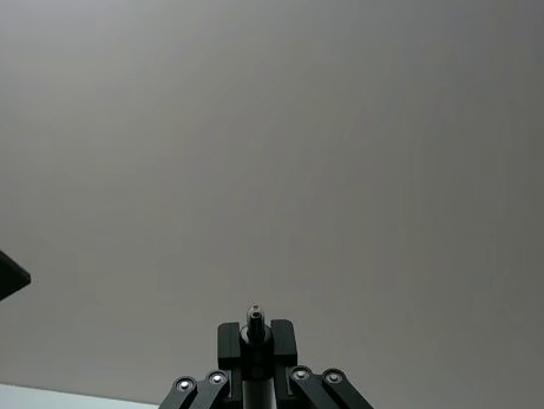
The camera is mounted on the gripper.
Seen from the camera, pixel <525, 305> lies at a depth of 46cm.
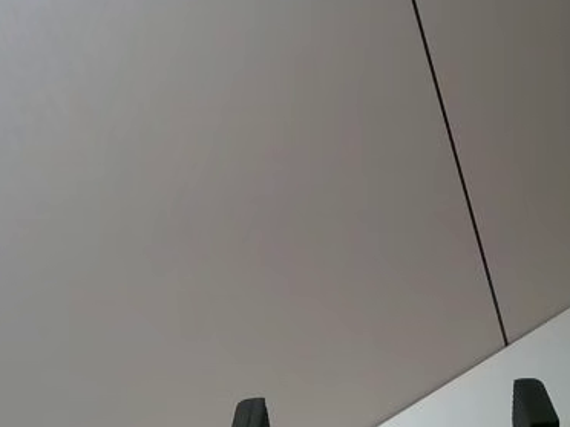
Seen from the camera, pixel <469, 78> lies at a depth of 60cm.
